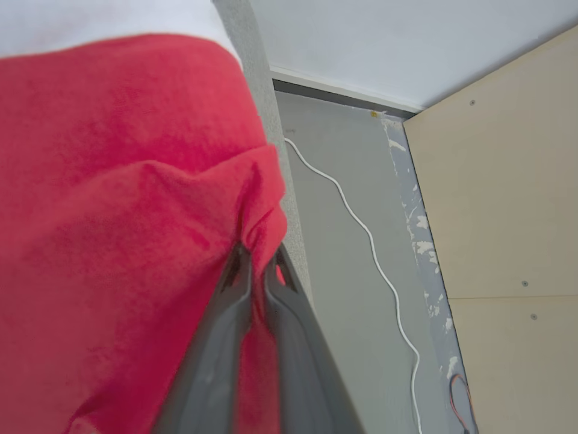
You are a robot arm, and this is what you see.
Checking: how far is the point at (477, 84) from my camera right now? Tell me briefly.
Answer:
From where the picture was taken, the point at (477, 84) is about 829 mm away.
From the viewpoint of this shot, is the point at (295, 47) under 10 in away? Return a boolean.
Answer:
false
